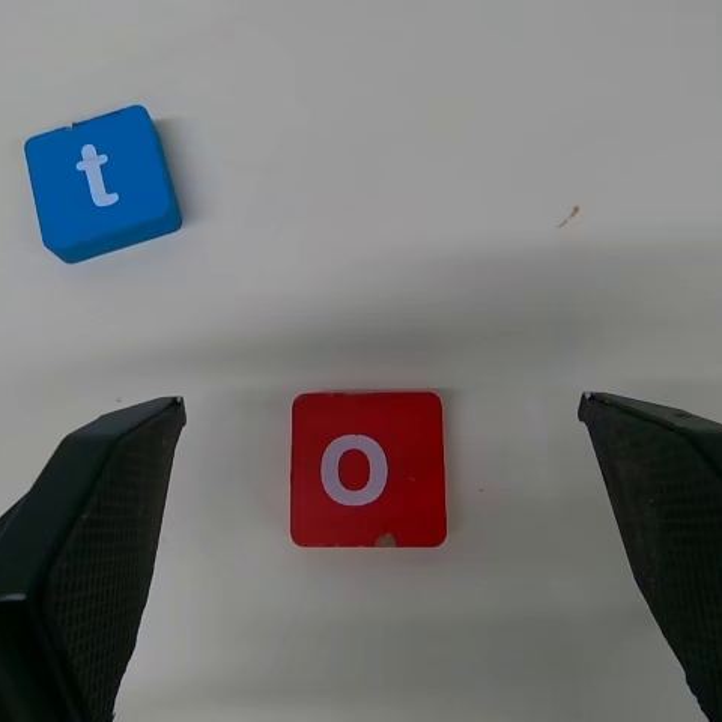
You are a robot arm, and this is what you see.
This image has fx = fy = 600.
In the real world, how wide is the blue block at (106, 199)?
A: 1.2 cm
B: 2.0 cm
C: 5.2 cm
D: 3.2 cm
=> D
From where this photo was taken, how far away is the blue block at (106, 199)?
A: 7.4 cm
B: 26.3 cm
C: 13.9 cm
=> C
